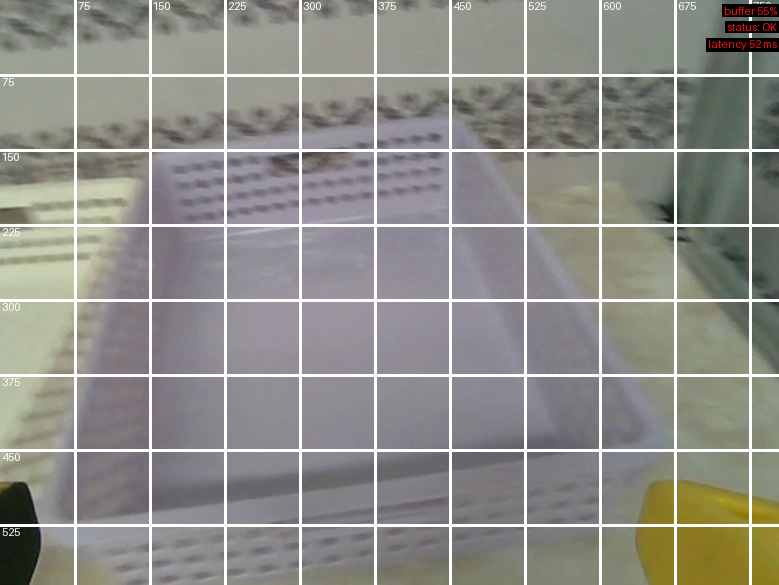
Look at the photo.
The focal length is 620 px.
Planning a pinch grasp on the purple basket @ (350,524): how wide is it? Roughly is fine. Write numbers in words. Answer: Twenty-five centimetres
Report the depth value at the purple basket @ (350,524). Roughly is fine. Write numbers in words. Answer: Twenty-six centimetres
